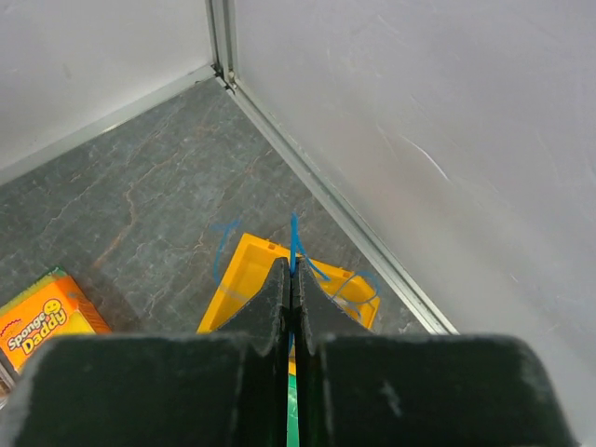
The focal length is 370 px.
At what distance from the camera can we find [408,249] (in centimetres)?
49.2

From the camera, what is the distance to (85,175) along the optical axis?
49.3 cm

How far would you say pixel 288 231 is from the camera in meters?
0.495

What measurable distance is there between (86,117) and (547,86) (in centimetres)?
54.6

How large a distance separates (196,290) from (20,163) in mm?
303

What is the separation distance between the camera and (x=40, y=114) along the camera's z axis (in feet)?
1.537

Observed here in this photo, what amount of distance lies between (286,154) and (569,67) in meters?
0.367

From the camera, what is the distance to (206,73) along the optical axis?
0.582 metres

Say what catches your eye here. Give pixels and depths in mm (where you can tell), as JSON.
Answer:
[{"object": "thin blue cable", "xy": [295, 235]}, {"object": "yellow bin", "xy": [232, 279], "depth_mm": 386}]

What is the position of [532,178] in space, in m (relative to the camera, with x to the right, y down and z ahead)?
(0.183, -0.036, 0.280)

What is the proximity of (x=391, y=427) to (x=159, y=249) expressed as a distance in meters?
0.476

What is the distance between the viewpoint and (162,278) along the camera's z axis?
0.456m

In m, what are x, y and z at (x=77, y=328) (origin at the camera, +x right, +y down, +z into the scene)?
(-0.221, 0.105, 0.364)

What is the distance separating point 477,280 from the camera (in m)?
0.409

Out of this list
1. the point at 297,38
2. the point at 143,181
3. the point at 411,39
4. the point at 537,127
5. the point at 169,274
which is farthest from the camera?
the point at 143,181

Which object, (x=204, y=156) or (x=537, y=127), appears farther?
(x=204, y=156)

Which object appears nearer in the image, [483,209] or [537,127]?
[537,127]

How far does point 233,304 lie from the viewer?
1.366 ft
